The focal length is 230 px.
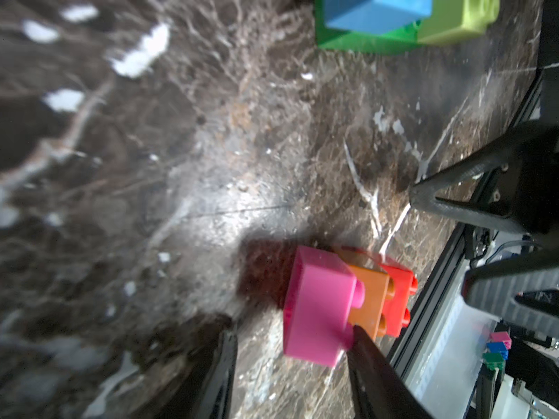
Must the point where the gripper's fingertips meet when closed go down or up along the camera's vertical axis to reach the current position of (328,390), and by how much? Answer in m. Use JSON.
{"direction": "down", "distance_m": 0.061}

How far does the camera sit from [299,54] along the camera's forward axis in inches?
3.70

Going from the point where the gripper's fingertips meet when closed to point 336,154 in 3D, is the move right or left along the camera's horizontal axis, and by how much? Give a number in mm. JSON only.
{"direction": "right", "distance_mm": 26}

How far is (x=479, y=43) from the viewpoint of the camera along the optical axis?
210 millimetres

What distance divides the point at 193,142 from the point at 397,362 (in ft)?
0.837

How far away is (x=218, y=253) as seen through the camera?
89 millimetres

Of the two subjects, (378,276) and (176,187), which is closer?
(176,187)

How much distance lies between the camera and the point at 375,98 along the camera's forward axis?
130 millimetres

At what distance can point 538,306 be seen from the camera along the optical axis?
86mm

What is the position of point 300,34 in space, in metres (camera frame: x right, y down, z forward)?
(0.009, -0.066, 0.093)

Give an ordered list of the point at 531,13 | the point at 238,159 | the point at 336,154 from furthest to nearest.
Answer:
the point at 531,13 → the point at 336,154 → the point at 238,159

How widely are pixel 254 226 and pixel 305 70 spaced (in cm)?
6.5

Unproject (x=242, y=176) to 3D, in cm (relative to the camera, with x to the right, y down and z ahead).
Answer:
(-1.4, -1.2, 8.9)

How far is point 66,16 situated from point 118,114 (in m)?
0.021

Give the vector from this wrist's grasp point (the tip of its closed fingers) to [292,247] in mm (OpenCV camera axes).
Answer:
(3, -31, 15)

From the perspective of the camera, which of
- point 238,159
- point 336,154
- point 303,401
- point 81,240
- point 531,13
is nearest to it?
point 81,240

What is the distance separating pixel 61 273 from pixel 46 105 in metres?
0.039

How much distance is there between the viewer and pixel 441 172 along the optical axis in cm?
14.2

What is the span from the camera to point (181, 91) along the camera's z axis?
0.234 feet

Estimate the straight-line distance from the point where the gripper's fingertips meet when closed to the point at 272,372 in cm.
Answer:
3.6

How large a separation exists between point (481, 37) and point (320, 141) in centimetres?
23.7

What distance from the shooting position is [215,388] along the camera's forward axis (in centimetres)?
7.1

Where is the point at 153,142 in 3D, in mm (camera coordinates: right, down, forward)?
(-37, -18, 70)

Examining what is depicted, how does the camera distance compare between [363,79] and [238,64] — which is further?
[363,79]

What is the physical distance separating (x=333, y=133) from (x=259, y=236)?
6.0 centimetres

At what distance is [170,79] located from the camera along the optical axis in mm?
69
